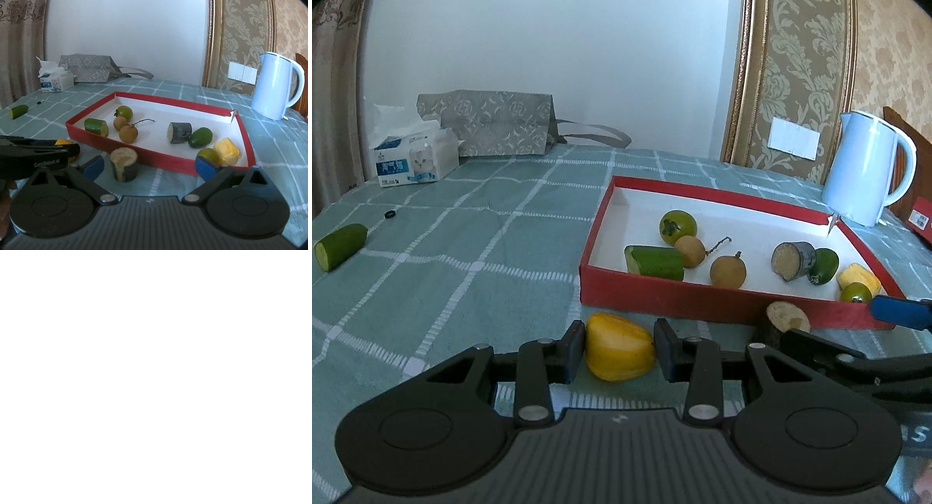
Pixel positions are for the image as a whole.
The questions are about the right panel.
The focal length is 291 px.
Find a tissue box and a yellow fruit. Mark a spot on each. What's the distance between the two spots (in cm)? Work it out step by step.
Tissue box: pixel (413, 161), depth ≈ 35.0 cm
Yellow fruit: pixel (618, 347), depth ≈ 13.2 cm
Offset across the image ≈ 37.5 cm
Depth offset = 35.0 - 13.2 = 21.8 cm
Distance = √(offset across the image² + depth offset²) = √(37.5² + 21.8²) = 43.4 cm
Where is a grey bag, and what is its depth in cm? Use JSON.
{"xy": [494, 124], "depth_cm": 46.4}
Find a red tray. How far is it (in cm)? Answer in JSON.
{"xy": [661, 300], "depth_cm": 18.7}
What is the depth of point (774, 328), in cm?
15.1
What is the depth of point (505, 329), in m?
0.172
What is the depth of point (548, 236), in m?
0.274
